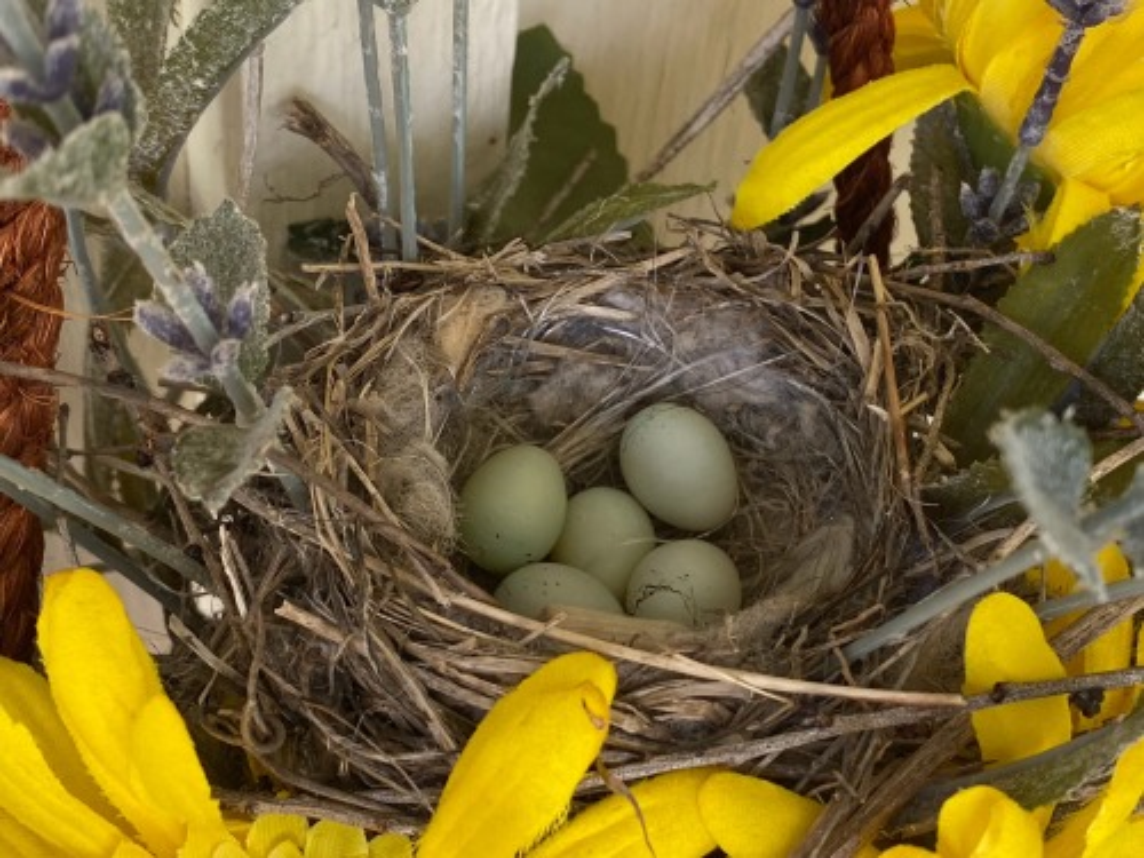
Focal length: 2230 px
depth at the yellow petal at (836, 140) - 25.9 cm
the speckled egg at (513, 509) real width - 1.4 cm
